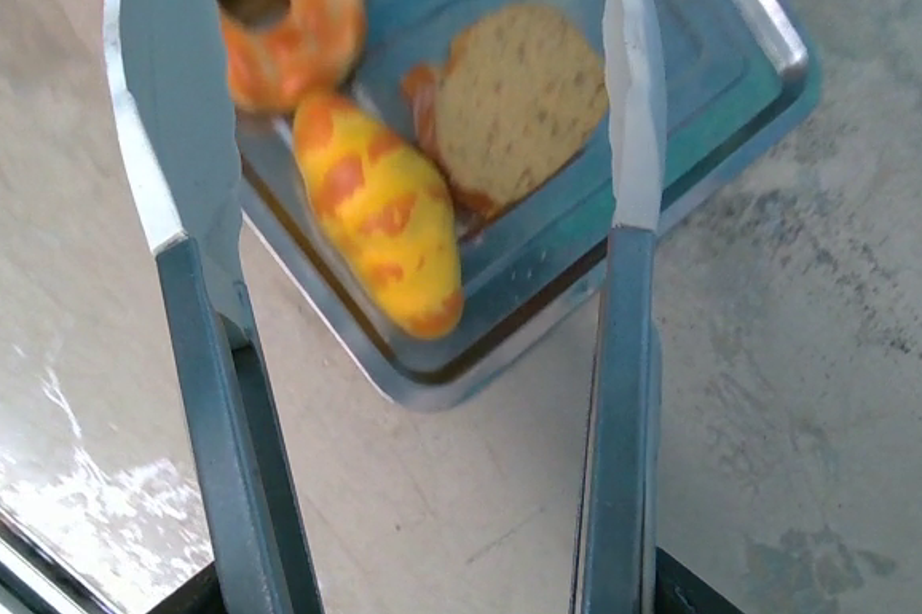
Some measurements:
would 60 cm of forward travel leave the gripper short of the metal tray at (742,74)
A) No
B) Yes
A)

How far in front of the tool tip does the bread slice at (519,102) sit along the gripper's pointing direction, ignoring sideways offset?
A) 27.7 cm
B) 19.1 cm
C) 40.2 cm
A)

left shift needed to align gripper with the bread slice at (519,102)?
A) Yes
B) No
B)

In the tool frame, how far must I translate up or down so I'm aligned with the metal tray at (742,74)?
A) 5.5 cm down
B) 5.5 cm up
B)

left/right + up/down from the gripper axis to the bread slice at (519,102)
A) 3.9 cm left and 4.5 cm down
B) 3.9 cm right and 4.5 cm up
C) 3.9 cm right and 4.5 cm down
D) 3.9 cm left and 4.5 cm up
B)

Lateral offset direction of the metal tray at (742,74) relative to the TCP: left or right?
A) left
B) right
B)

